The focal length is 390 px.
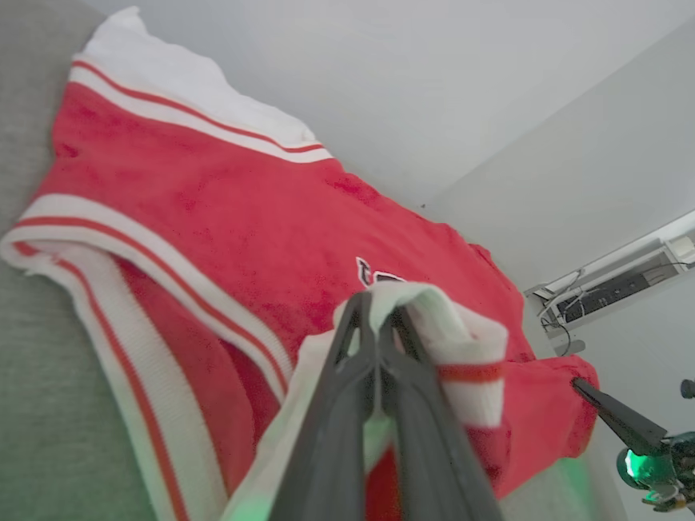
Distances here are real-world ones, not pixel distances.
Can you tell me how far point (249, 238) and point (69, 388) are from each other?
0.324 ft

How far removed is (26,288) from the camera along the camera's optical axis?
0.141 metres

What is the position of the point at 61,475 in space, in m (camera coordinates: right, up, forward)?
(-0.087, -0.065, 0.122)

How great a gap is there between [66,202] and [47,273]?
2.9cm

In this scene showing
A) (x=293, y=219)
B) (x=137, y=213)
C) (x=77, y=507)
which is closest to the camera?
(x=77, y=507)

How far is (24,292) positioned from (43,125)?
0.284ft

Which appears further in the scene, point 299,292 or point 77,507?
point 299,292

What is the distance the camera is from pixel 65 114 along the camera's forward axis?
187mm

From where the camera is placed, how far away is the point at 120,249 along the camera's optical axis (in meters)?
0.156

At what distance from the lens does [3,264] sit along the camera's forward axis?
13.9 cm

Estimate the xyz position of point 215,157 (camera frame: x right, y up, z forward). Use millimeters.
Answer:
(-76, 60, 225)

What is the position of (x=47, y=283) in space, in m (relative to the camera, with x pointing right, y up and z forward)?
(-0.110, -0.008, 0.147)

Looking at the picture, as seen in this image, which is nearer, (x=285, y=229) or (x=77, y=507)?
(x=77, y=507)

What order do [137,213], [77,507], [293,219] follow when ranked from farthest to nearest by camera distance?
[293,219]
[137,213]
[77,507]

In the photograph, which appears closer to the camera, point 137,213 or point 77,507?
point 77,507

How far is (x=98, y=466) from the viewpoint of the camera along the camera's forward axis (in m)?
0.131

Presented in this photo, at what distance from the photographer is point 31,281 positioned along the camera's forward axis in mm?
143

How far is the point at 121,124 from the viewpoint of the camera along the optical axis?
0.651ft

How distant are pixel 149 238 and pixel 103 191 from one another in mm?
27

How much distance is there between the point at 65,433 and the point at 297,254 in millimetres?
126

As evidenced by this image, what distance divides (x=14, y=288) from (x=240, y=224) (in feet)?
0.310

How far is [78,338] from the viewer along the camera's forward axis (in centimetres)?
14.5

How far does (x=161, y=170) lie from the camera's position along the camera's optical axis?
192 mm
